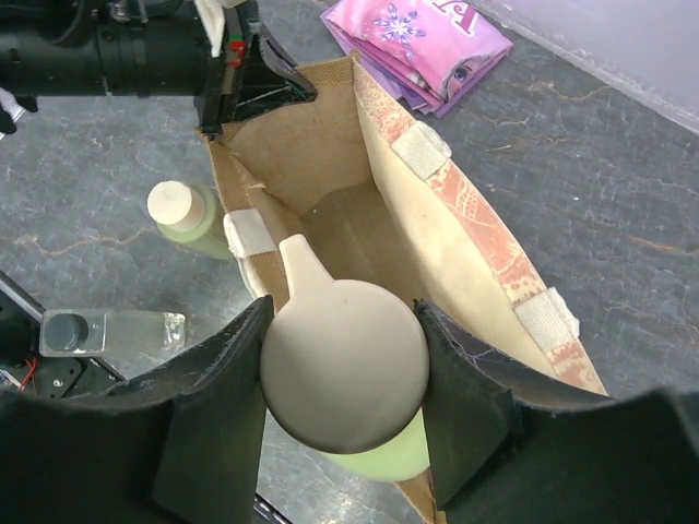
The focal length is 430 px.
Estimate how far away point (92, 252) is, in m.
0.59
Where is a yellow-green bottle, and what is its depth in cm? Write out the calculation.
Position in the image: (186, 212)
Edge pixels: (183, 244), (206, 186)
Span in pixels = sqrt((206 - 183)^2 + (244 - 186)^2) = 62 px
Real span: about 6.6 cm
Distance = focal length * real span / span in pixels = 430 * 6.6 / 62 = 45.8 cm
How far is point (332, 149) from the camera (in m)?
0.45
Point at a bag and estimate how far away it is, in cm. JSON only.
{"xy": [341, 169], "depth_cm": 50.0}
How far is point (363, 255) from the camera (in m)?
0.56
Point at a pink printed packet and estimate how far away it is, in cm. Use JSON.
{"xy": [430, 46], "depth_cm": 55.7}
